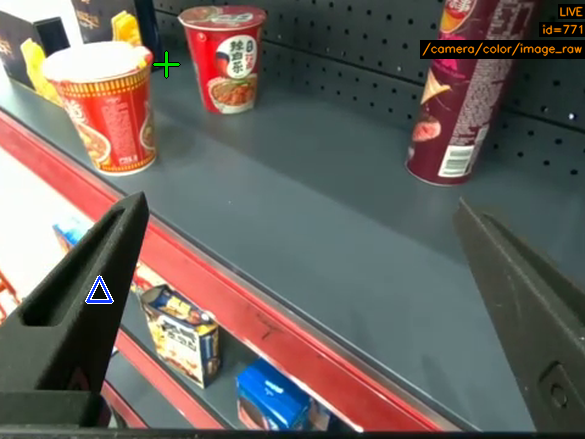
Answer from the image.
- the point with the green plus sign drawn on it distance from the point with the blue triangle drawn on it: 0.642 meters
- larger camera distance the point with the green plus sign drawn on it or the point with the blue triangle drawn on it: the point with the green plus sign drawn on it
